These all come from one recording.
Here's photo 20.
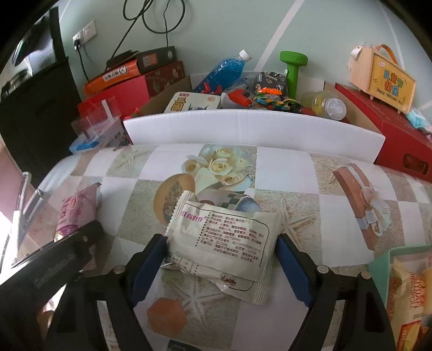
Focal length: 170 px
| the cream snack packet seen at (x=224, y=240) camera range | 10 cm |
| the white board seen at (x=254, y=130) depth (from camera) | 19 cm |
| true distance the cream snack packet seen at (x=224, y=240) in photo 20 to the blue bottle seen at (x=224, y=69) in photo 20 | 39 cm |
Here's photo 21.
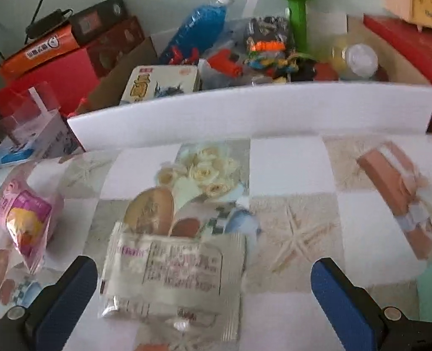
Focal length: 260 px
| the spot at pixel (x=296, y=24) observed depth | 38 cm |
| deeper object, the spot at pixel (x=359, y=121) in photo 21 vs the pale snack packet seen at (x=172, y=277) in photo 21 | the spot at pixel (x=359, y=121) in photo 21 |
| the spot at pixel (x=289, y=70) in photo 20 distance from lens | 31 cm |
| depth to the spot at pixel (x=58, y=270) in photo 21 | 17 cm |
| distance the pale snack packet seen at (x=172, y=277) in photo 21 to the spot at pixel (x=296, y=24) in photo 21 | 44 cm |
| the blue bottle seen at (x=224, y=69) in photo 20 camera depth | 33 cm |
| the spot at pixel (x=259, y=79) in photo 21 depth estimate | 32 cm |
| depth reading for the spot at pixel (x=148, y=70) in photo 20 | 29 cm |
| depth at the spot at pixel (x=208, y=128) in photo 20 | 21 cm |
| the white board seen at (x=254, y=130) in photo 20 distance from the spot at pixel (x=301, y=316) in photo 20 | 20 cm |
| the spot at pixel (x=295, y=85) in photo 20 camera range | 34 cm |
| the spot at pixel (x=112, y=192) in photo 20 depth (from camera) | 16 cm |
